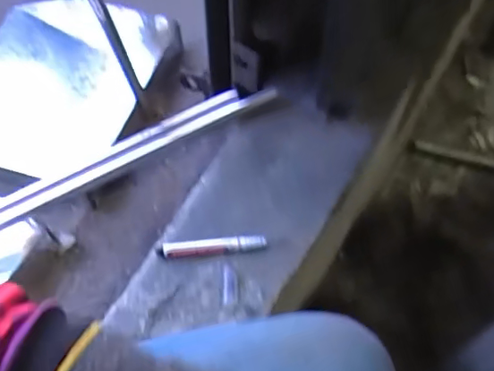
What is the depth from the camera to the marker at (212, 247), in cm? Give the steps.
Opposite edges: (158, 252), (267, 242)
Actual span across the line of sight ≈ 11.4 cm
Span in pixels = √((267 - 158)² + (252 - 242)²) = 109 px
Focal length ≈ 550 px
Depth = focal length · actual span / span in pixels = 550 · 11.4 / 109 = 57.5 cm
